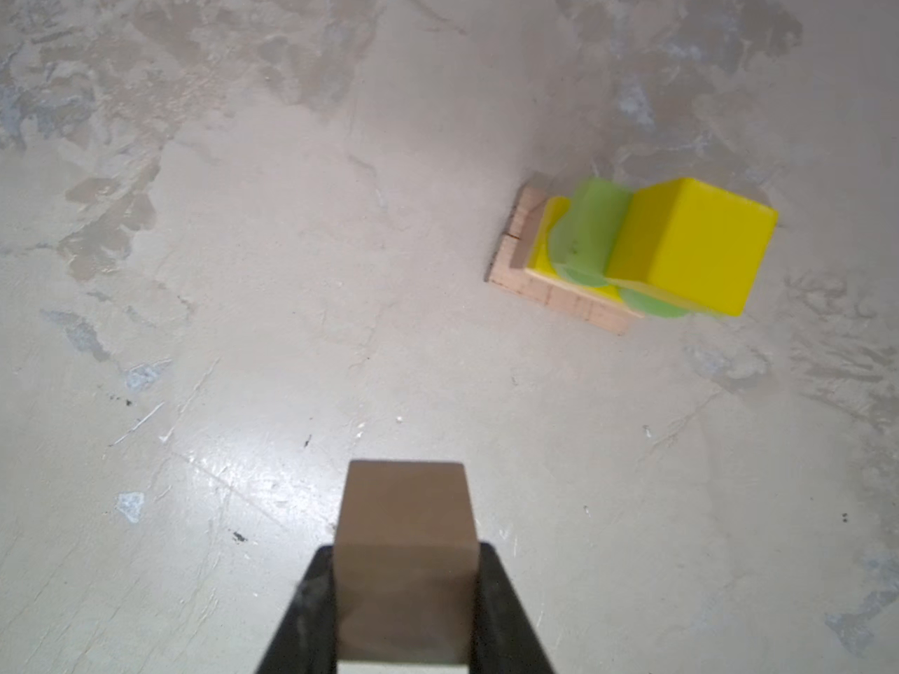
Am I right that the tan cube near x=407, y=542 is wider than 4cm?
No
At what distance from the camera does the yellow cube near x=692, y=239 appear?
~13.3cm
Estimate the distance between the camera and the tan cube near x=407, y=542.
~8.3cm
